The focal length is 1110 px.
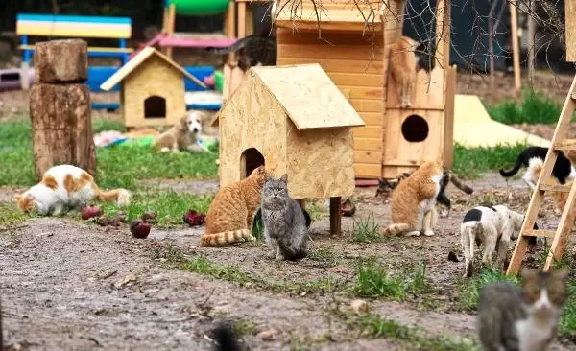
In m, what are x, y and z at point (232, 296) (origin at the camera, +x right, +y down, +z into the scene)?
(-0.31, 0.67, 6.12)

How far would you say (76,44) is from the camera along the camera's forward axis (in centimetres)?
1102

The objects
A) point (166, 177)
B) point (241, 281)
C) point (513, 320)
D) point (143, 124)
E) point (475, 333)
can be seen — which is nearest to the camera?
point (513, 320)

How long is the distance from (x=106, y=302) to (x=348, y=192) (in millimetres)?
2810

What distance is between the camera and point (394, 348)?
5.15 m

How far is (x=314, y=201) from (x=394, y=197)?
1.62 m

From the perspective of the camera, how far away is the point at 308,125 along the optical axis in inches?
318

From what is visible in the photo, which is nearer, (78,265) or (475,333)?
(475,333)

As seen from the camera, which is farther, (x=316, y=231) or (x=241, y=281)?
(x=316, y=231)

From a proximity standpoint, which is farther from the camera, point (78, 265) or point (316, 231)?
point (316, 231)

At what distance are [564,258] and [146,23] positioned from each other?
17755mm

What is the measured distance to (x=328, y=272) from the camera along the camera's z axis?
703cm

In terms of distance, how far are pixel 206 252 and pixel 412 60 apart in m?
4.34

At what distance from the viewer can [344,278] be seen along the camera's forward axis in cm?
680

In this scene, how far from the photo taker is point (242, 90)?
28.1ft

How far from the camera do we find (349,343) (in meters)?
5.22

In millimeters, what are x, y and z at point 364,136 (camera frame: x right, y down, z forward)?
(790, -402, 11469)

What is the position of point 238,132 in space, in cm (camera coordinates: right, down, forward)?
(-39, -33, 869)

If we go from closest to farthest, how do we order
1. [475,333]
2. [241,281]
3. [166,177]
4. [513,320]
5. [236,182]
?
[513,320]
[475,333]
[241,281]
[236,182]
[166,177]

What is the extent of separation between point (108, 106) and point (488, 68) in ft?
23.0

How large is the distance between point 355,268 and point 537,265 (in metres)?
1.20

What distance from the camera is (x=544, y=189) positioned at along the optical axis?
263 inches

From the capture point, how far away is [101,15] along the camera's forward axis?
2278cm
